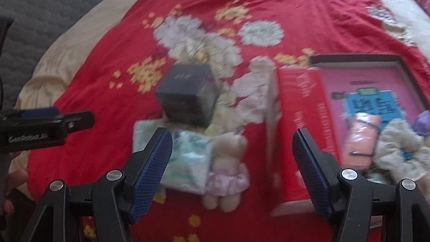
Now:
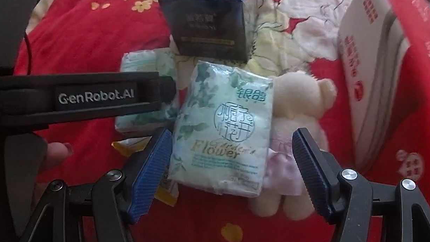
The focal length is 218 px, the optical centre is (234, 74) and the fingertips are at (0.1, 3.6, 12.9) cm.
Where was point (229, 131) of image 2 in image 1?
[187, 161]
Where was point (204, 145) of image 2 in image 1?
[176, 167]
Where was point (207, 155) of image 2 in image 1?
[177, 172]
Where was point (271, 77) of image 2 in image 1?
[213, 136]
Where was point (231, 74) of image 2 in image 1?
[189, 136]
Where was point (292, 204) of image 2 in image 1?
[224, 201]
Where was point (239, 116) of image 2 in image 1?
[192, 155]
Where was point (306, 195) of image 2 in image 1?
[232, 196]
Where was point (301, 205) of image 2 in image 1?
[229, 202]
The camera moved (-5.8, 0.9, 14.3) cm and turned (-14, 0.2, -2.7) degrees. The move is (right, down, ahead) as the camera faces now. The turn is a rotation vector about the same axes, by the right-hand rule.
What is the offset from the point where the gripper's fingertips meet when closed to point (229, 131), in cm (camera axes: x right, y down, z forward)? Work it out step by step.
Match in image 1: (187, 161)
Lens distortion: too large to triangulate
Estimated depth ≈ 11.8 cm
Right of the camera = (x - centre x) · depth / focal length = (229 - 234) · 11.8 / 218 = -0.3 cm
Down from the camera = (y - centre y) · depth / focal length = (131 - 74) · 11.8 / 218 = 3.1 cm
From the fingertips = (right, down, depth) - fingertips = (-0.3, 3.1, 11.8) - (0.1, 3.6, 12.9) = (-0.4, -0.5, -1.1) cm
Between the fingers? yes
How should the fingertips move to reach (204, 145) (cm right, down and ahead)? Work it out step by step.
Match in image 1: (176, 167)
Lens distortion: too large to triangulate
Estimated depth ≈ 11.4 cm
Right of the camera ≈ -1.6 cm
Down from the camera ≈ 3.9 cm
From the fingertips = (right, down, depth) - fingertips = (-1.6, 3.9, 11.4) - (0.1, 3.6, 12.9) = (-1.7, 0.3, -1.5) cm
Between the fingers? yes
